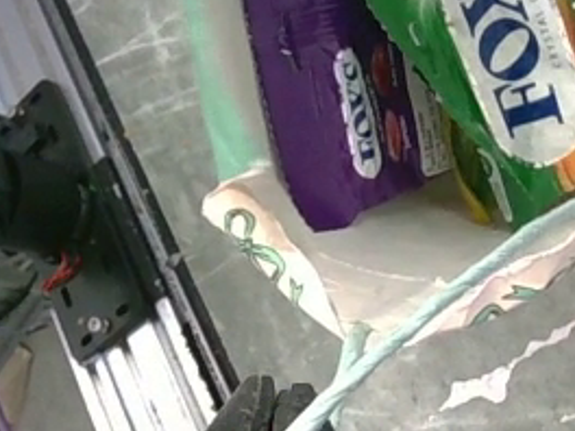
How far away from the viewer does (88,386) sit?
55.4 centimetres

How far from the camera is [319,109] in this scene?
0.257 m

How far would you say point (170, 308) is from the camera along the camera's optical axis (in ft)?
1.735

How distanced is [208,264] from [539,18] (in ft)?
0.955

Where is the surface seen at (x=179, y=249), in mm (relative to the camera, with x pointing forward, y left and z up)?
(536, 67, -22)

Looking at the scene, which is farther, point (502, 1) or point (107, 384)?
point (107, 384)

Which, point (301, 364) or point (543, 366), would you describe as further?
point (301, 364)

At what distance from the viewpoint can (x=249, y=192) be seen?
22.3 cm

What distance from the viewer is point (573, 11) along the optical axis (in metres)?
0.274

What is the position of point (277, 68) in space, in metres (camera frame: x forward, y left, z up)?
(0.247, 0.003, 0.041)

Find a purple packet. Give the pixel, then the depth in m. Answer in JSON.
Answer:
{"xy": [329, 48], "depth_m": 0.263}

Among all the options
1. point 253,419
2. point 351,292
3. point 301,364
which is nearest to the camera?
point 253,419

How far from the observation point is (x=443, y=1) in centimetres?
27.9

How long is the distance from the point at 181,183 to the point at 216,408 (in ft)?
0.467

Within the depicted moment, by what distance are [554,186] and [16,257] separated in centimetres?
44.2

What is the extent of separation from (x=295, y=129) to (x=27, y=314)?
41.9 centimetres

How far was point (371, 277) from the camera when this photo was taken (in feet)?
0.696

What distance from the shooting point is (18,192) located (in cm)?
51.7
